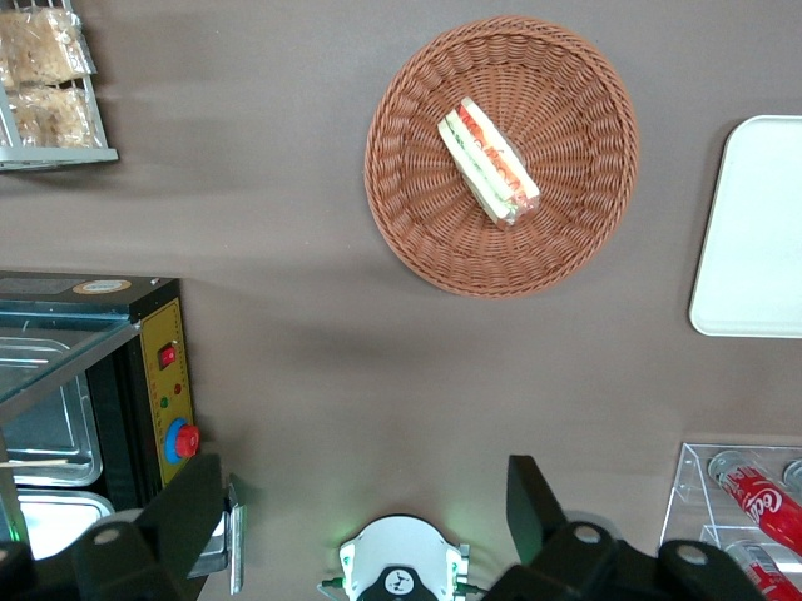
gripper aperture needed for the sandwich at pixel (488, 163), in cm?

That'd be about 5.4 cm.

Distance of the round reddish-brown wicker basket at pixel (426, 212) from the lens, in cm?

58.5 cm.

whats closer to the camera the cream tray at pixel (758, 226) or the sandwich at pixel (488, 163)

Should be the sandwich.

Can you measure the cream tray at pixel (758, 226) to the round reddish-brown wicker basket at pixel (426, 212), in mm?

approx 403 mm

